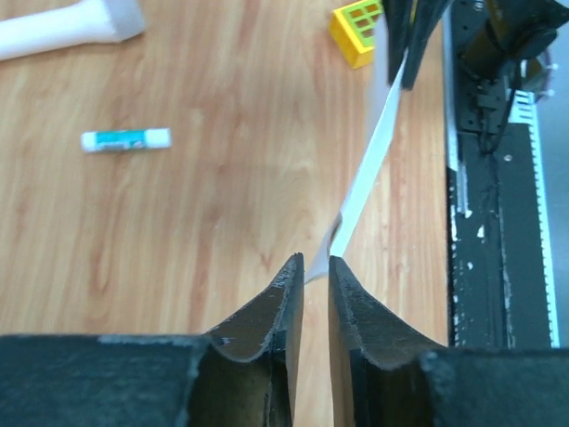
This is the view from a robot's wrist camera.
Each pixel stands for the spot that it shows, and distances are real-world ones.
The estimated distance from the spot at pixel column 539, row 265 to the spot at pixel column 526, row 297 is 44 millimetres.
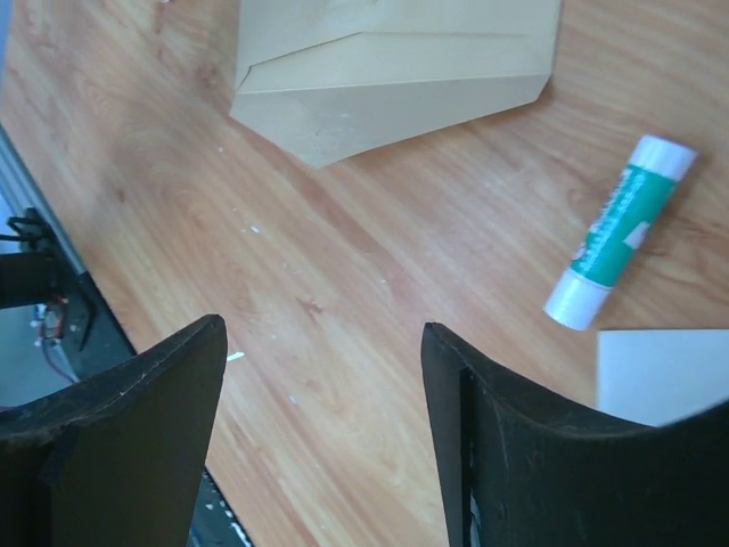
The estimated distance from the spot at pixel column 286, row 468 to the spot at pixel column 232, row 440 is 62 millimetres.
